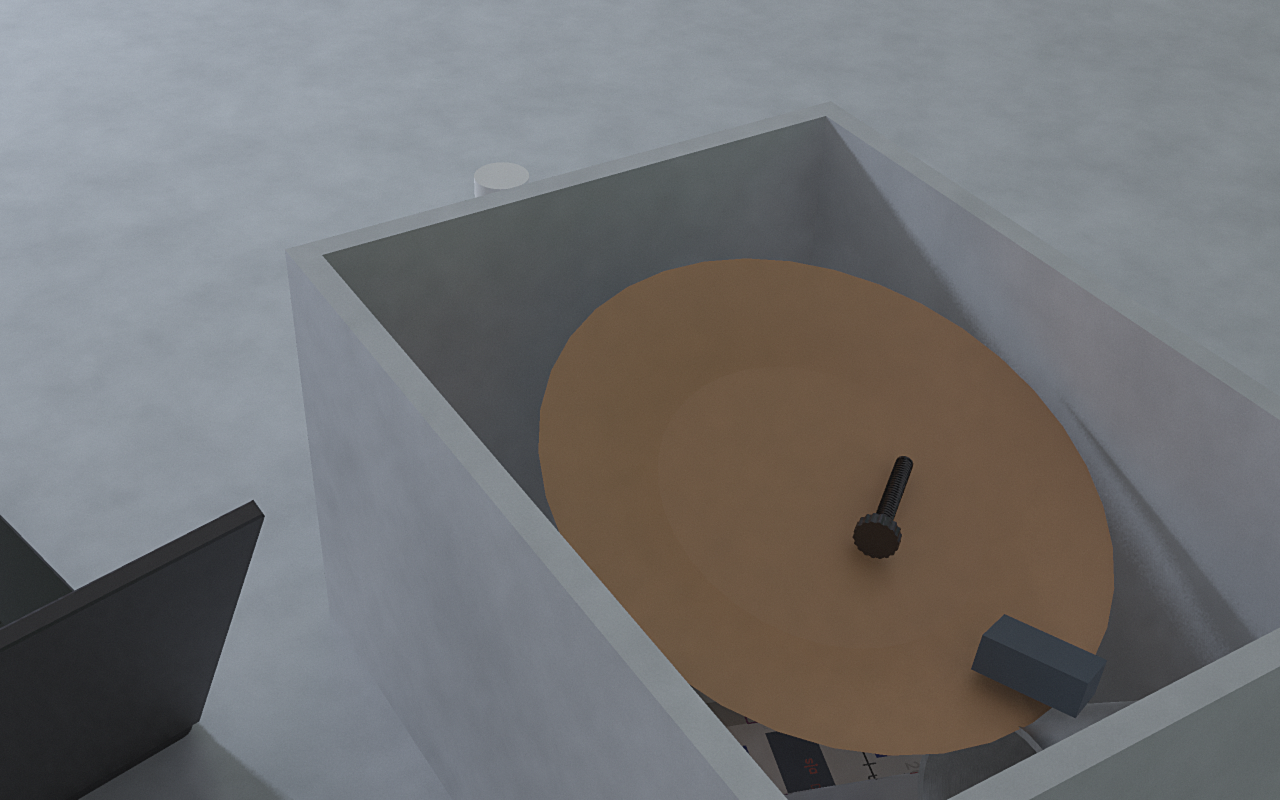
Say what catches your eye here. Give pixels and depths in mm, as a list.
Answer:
- bolt (881, 524): 665 mm
- block (1039, 665): 622 mm

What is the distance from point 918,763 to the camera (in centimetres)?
74.5

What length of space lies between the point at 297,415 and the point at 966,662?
49.0 centimetres

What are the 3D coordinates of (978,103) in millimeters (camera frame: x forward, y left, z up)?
(1352, -277, 242)

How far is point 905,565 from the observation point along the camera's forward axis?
0.681m

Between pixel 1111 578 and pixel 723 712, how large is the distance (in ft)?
0.621

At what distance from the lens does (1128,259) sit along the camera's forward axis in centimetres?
116.1

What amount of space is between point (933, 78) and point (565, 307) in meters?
0.674

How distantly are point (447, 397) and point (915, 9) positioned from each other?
0.851 meters

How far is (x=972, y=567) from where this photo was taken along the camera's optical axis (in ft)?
2.265

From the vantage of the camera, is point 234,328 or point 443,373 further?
point 234,328

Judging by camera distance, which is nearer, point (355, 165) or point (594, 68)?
point (355, 165)

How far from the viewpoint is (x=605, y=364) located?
0.694 m

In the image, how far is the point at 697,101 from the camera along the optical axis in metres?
1.344

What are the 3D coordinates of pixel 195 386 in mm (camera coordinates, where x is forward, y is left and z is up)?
(1016, 273, 8)

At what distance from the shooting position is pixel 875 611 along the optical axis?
662 mm

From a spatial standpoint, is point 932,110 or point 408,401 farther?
point 932,110

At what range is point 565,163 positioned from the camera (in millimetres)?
1255
